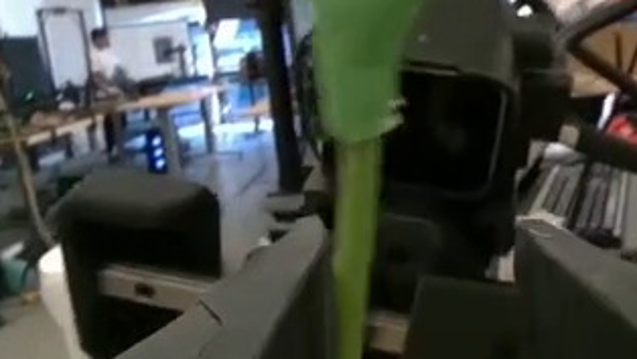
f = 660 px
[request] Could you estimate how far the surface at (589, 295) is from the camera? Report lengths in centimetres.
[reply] ~7.7cm
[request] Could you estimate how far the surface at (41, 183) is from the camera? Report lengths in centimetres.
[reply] ~451.4cm
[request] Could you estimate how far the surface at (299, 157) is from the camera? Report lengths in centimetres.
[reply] ~127.5cm
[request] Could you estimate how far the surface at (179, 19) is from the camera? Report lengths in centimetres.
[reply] ~528.5cm
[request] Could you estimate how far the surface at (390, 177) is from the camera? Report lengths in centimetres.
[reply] ~17.2cm
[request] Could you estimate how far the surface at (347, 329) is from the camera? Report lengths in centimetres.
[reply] ~10.1cm
